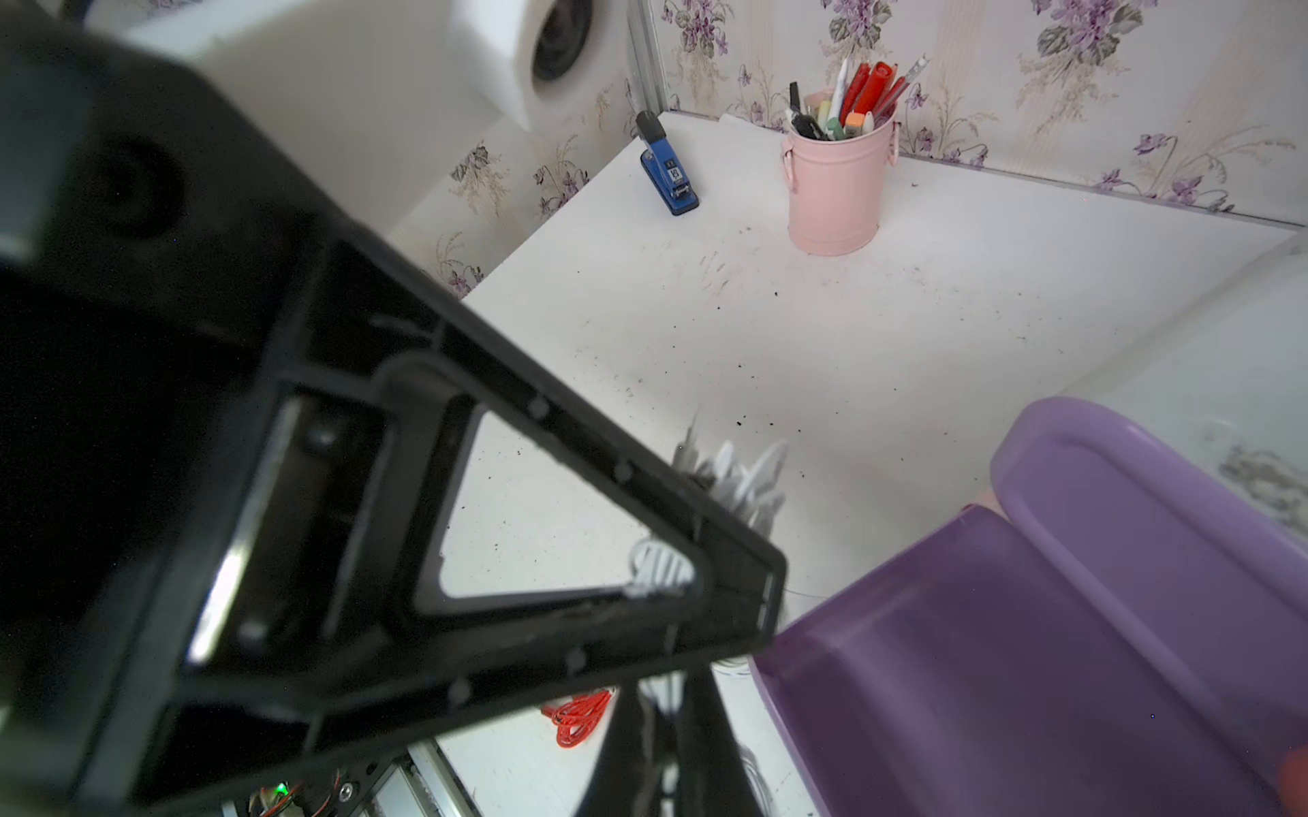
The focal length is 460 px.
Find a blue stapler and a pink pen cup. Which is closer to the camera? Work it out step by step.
Blue stapler: at (661, 163), depth ≈ 56.6 cm
Pink pen cup: at (833, 171), depth ≈ 41.0 cm
Compare the depths: 41.0 < 56.6
Closer to the camera: pink pen cup
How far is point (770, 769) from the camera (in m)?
0.273
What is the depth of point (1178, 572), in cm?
12.6
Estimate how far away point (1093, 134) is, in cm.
44.5
